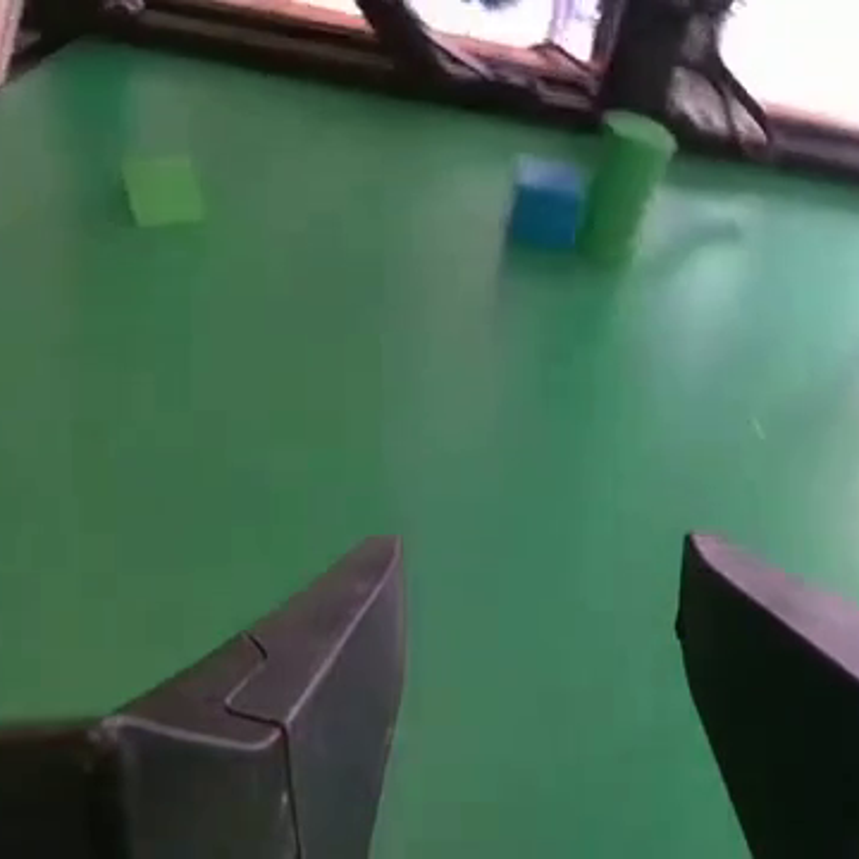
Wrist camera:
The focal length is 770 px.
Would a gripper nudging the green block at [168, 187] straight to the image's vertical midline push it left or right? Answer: Right
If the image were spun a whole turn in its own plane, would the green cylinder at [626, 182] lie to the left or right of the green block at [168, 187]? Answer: Right
